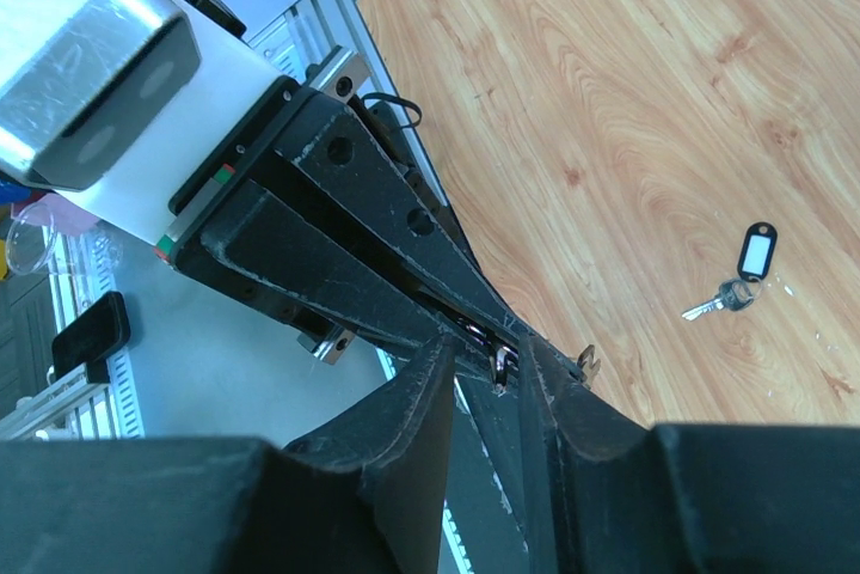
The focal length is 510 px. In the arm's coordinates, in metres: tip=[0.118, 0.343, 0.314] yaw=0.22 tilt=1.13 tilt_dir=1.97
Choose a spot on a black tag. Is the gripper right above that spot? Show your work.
Black tag: at (760, 238)
Going straight down, the gripper lands at: (487, 351)
Gap right in the picture ≈ 0.121 m
Gap up in the picture ≈ 0.103 m
Picture right, in the arm's axes = (cos(yaw), sin(yaw)) = (cos(0.22), sin(0.22)) = (0.976, 0.218)
Picture up, in the arm's axes = (-sin(yaw), cos(yaw)) = (-0.218, 0.976)
Move = gap right × picture right + gap up × picture up = 0.121 × (0.976, 0.218) + 0.103 × (-0.218, 0.976) = (0.096, 0.127) m
Goal = tip + move = (0.118, 0.343) + (0.096, 0.127) = (0.214, 0.470) m
Distance to move = √(0.096² + 0.127²) = 0.159 m
Lined up (within 0.02 m)? 0.159 ≥ 0.02, so no
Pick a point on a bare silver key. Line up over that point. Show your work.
Bare silver key: at (735, 295)
Going straight down, the gripper lands at: (487, 351)
Gap right in the picture ≈ 0.100 m
Gap up in the picture ≈ 0.061 m
Picture right, in the arm's axes = (cos(yaw), sin(yaw)) = (cos(0.22), sin(0.22)) = (0.976, 0.218)
Picture up, in the arm's axes = (-sin(yaw), cos(yaw)) = (-0.218, 0.976)
Move = gap right × picture right + gap up × picture up = 0.100 × (0.976, 0.218) + 0.061 × (-0.218, 0.976) = (0.084, 0.081) m
Goal = tip + move = (0.118, 0.343) + (0.084, 0.081) = (0.202, 0.424) m
Distance to move = √(0.084² + 0.081²) = 0.117 m
Lined up before the move (within 0.02 m)? 0.117 ≥ 0.02, so no
